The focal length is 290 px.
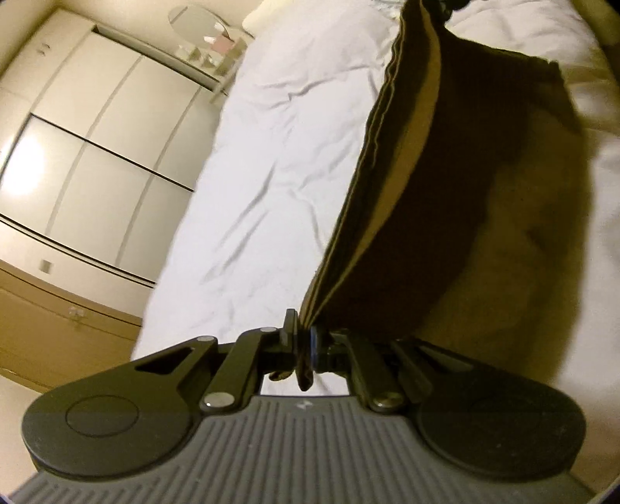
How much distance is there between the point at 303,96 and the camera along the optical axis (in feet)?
2.230

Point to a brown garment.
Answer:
(484, 193)

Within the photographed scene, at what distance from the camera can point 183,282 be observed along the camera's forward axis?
0.800 meters

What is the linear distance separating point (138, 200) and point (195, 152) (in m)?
0.572

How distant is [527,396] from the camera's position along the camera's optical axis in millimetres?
51

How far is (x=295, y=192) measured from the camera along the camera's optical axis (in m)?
0.537

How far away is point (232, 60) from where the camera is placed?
1.687 meters

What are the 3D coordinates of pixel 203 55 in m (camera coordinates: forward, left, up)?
(1.708, 0.740, 1.452)

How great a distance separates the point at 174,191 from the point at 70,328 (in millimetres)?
1299

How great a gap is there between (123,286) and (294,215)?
1.841m

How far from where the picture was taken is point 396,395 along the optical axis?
0.063 metres

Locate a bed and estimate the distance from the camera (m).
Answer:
[271, 163], 0.657 m

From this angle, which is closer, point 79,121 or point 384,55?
point 384,55

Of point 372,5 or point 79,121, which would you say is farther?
point 79,121

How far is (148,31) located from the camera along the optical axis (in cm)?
150.8

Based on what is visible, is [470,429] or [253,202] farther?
[253,202]

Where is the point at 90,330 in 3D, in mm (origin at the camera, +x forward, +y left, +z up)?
(1626, 1533, -563)

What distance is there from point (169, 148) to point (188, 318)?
175.6 cm

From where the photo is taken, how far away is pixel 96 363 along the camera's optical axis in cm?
163.9
